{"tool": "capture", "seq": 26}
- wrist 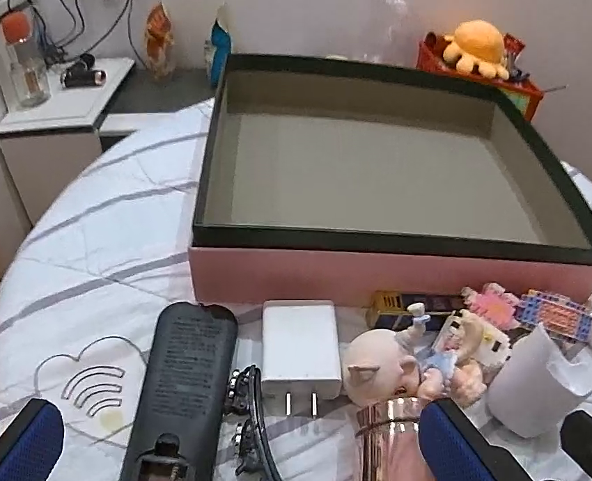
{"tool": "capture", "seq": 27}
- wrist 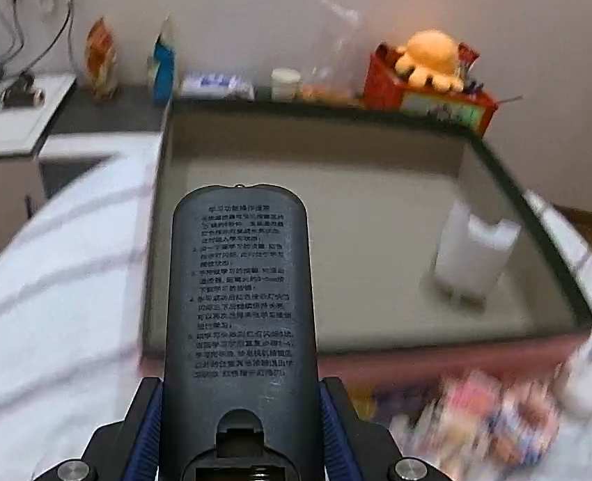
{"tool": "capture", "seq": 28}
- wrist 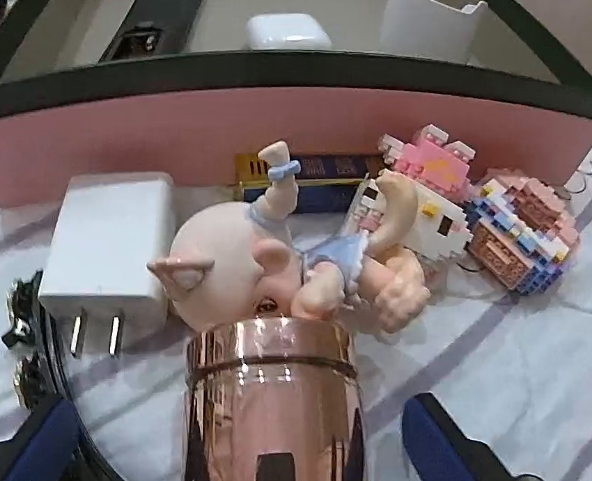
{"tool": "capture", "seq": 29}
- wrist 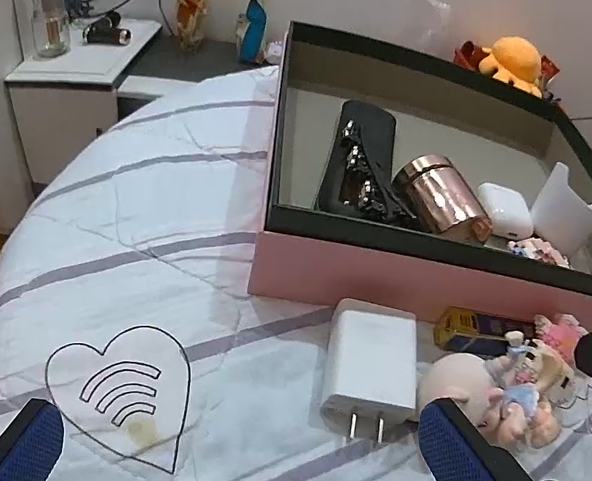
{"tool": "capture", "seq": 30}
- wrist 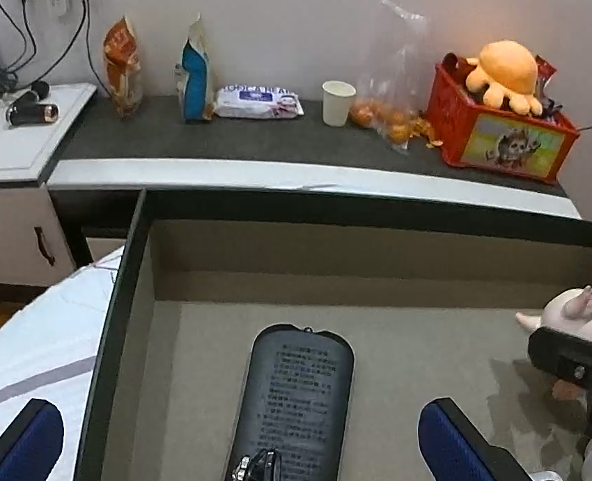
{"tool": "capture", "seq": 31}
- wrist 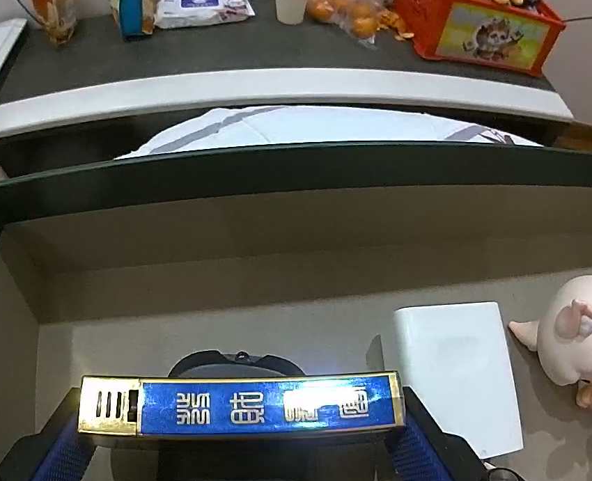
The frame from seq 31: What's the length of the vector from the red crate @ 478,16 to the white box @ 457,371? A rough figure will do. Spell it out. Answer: Eighty-one centimetres.
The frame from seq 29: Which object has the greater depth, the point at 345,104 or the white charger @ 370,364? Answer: The point at 345,104.
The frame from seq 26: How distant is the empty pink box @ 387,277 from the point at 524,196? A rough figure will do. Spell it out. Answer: Twenty-one centimetres.
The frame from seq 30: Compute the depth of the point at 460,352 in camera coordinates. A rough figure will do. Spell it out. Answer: Twenty centimetres.
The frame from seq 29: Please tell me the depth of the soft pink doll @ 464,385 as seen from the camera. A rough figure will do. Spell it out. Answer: Sixteen centimetres.
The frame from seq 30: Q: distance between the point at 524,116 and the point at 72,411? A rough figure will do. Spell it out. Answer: Ninety-five centimetres.
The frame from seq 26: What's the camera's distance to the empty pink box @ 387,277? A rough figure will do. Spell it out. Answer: Twenty-four centimetres.
